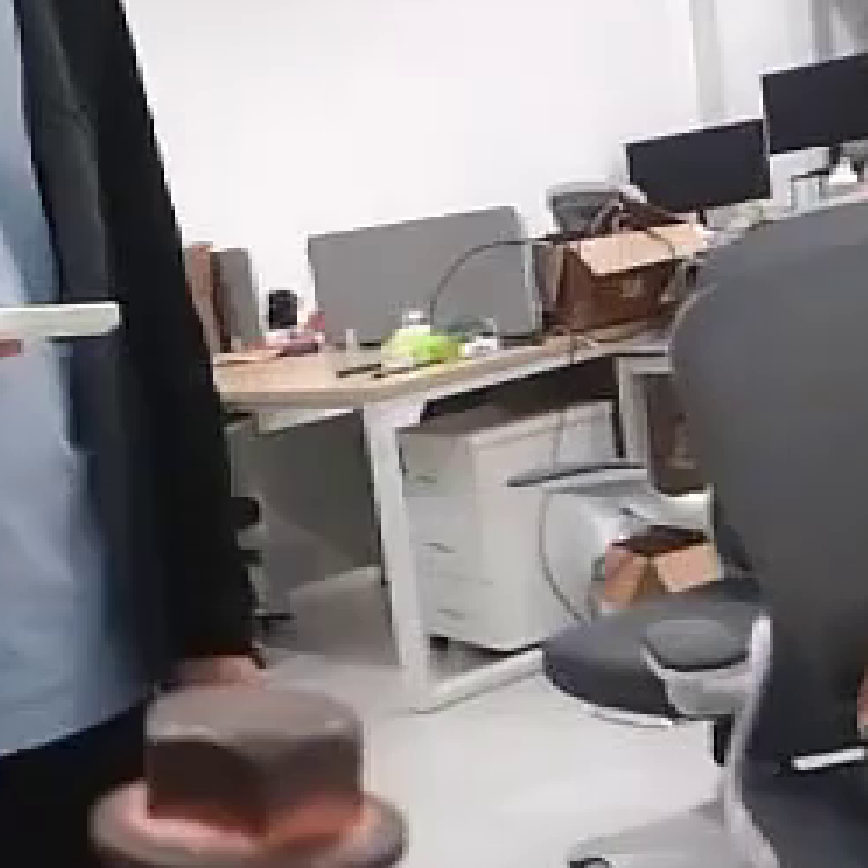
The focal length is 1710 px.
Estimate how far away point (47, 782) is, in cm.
113.7
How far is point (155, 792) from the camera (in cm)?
11.0
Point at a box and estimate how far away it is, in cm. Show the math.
Location: (603, 281)
Edge pixels: (620, 232), (634, 319)
Span in pixels = √((634 − 620)² + (319 − 232)²) = 88 px
Real span ≈ 18.3 cm
Distance from the camera = focal length × real span / span in pixels = 1710 × 18.3 / 88 = 355.6 cm
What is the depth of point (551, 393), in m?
3.69
